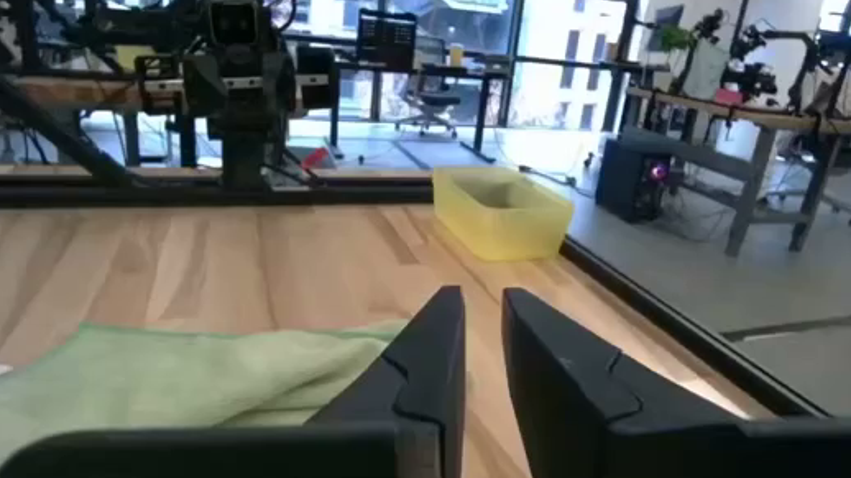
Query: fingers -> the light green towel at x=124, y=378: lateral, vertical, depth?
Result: 21.5 cm to the left, then 15.9 cm down, then 18.5 cm forward
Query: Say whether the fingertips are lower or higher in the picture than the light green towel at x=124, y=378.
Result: higher
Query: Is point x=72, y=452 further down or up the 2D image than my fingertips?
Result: down
